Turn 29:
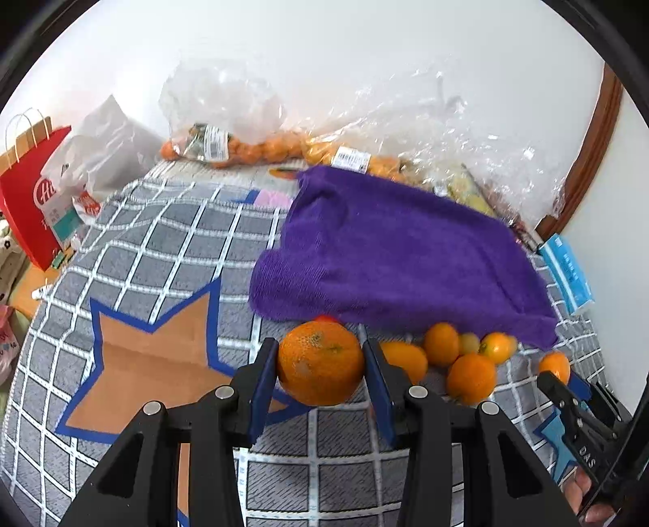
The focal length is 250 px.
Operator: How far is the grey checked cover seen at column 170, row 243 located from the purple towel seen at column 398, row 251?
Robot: 0.240 metres
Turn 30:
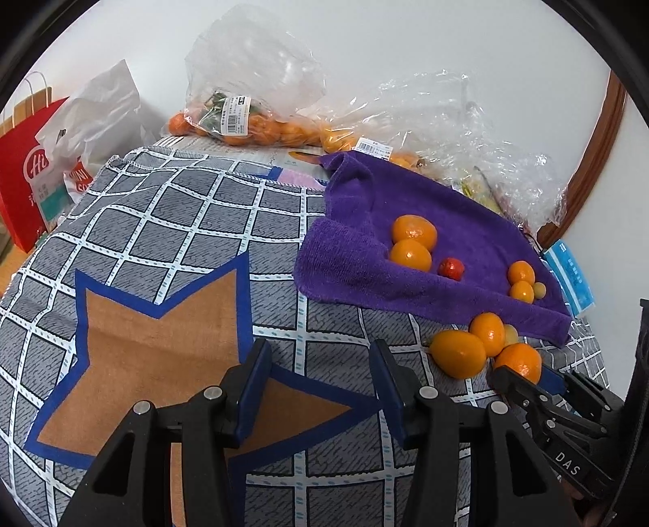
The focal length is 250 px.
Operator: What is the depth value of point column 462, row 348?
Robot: 0.135 metres
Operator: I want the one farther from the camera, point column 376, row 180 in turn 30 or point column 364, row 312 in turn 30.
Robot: Point column 376, row 180 in turn 30
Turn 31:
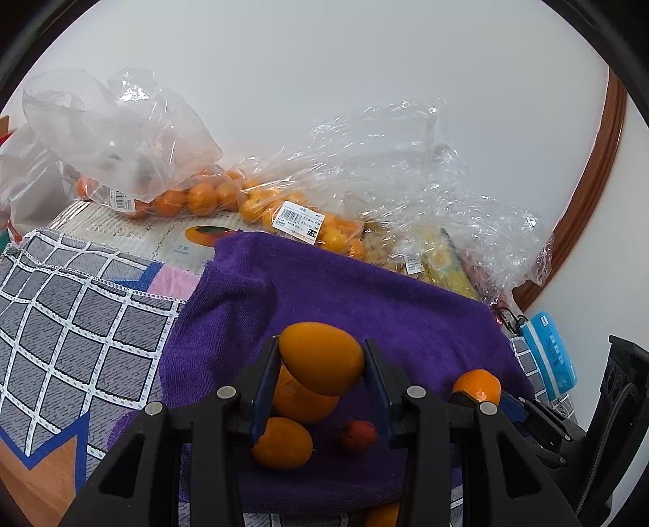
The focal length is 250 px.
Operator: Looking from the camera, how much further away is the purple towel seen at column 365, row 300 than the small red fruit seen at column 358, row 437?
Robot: 0.127 metres
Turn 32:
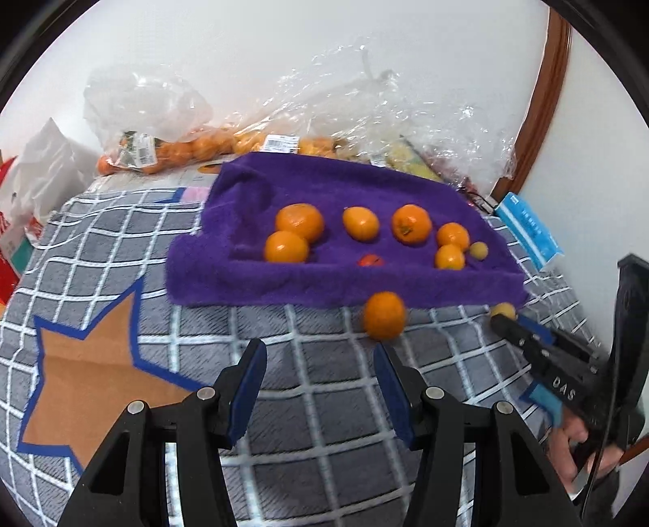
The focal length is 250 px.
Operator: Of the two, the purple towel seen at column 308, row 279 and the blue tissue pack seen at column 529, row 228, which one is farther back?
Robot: The blue tissue pack
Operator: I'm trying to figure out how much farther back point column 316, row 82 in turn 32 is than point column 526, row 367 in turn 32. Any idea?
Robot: 0.124 metres
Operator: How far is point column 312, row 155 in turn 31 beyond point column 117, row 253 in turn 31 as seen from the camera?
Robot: 0.102 metres
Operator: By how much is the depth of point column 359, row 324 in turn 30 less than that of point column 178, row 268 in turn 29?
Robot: 0.044 metres
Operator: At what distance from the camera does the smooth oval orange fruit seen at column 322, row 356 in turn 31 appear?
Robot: 0.101 metres
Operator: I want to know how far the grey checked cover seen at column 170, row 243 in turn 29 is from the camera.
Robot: 0.210 metres
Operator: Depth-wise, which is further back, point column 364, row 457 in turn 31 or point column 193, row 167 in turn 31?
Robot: Point column 193, row 167 in turn 31
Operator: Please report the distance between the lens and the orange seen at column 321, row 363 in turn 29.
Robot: 0.099 metres
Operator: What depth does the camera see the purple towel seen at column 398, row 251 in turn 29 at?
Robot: 0.268 metres
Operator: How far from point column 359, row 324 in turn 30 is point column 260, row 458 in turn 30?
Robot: 0.098 metres
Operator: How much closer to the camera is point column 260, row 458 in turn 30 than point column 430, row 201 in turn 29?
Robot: 0.240 metres
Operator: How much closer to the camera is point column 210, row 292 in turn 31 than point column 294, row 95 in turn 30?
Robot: 0.079 metres
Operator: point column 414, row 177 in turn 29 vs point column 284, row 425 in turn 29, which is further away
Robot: Point column 414, row 177 in turn 29
